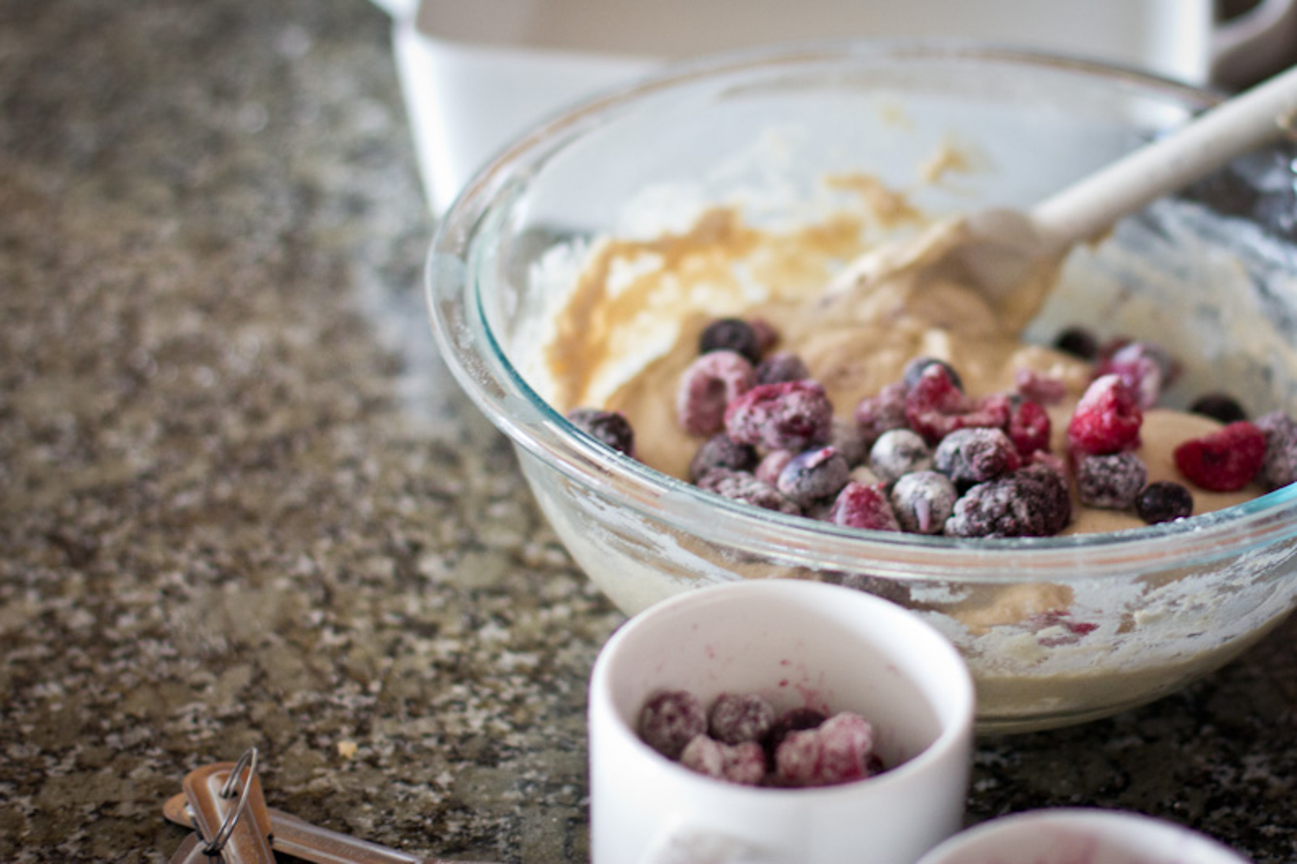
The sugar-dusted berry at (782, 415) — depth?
About 350 millimeters from the camera.
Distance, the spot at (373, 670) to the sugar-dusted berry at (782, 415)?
Roughly 95 millimeters in a straight line.
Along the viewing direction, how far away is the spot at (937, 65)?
430 millimeters from the camera.
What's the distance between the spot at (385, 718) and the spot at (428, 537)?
58 millimeters
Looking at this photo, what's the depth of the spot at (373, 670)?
Looks like 357 millimeters.
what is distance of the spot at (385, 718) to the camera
It's about 346 millimeters away.
